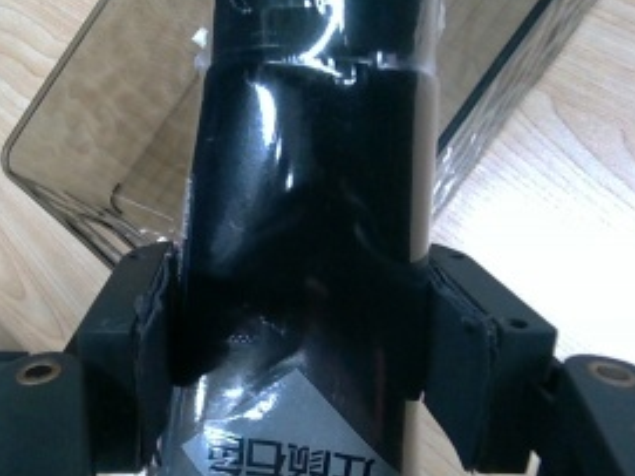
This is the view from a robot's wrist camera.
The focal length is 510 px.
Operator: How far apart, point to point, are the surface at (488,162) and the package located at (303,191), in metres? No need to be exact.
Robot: It's about 0.17 metres.
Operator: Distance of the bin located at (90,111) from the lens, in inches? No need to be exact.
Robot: Depth: 9 inches.
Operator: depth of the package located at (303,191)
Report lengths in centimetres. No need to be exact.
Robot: About 8 centimetres from the camera.
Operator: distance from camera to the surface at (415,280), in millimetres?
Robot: Somewhere near 87 millimetres.
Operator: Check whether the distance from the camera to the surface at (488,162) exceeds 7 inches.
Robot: Yes
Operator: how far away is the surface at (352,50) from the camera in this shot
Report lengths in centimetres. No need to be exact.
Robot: Roughly 8 centimetres.
